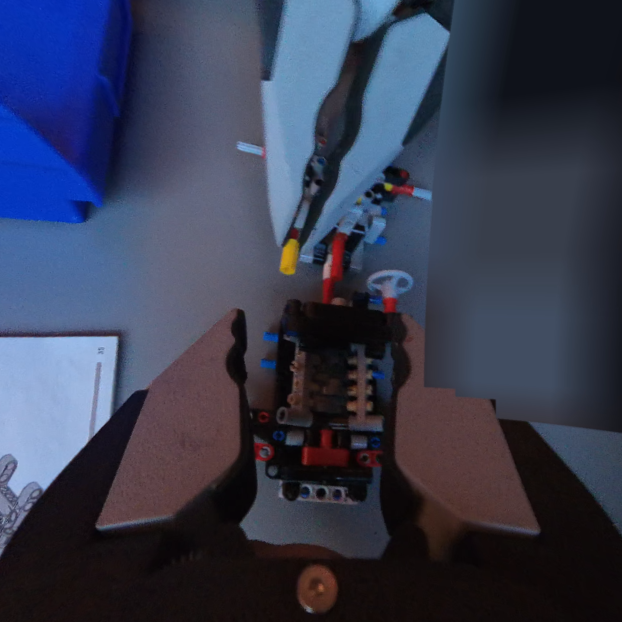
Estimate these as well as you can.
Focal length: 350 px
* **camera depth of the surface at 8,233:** 20.2 cm
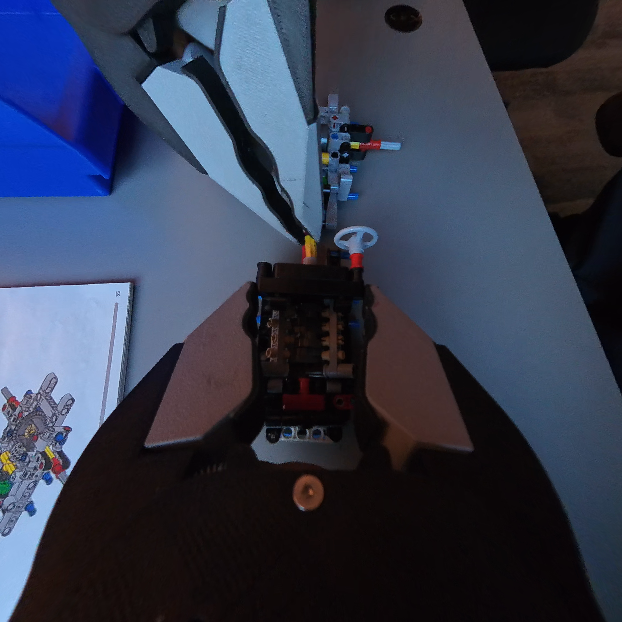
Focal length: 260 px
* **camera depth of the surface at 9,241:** 18.2 cm
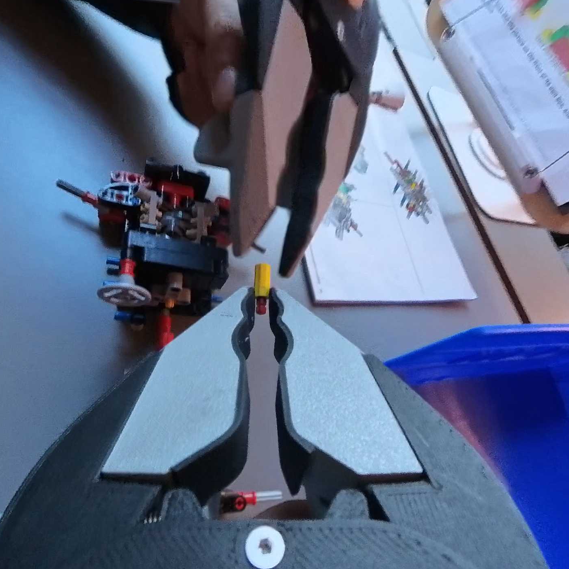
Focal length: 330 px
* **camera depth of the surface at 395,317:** 29.4 cm
